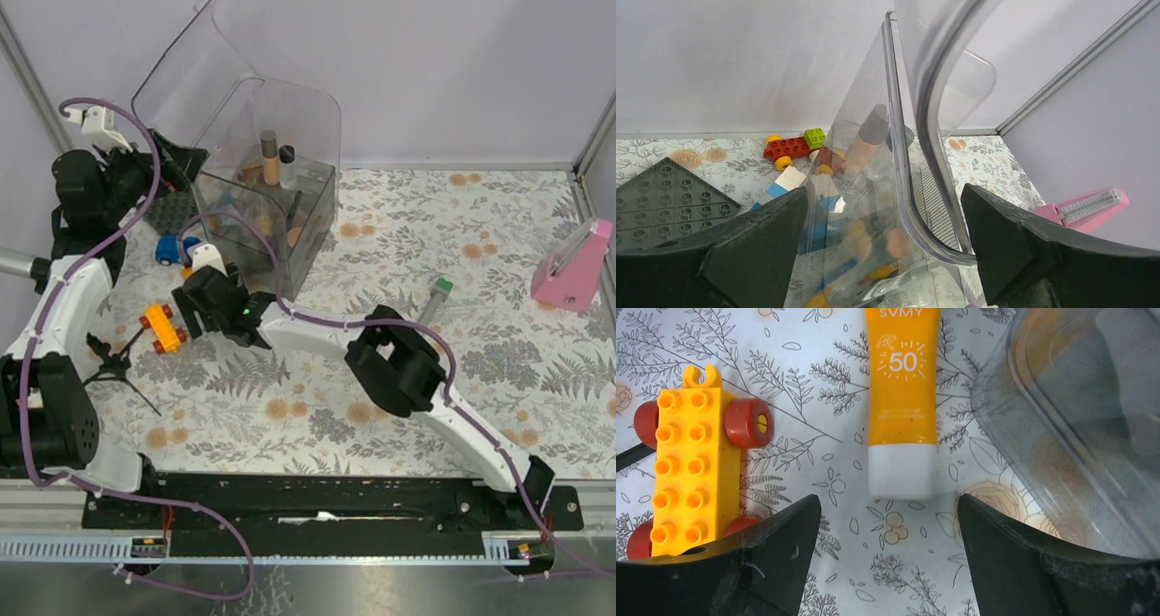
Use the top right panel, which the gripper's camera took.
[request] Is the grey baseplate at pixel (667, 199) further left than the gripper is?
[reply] Yes.
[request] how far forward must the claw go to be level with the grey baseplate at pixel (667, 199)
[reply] Roughly 11.0 cm.
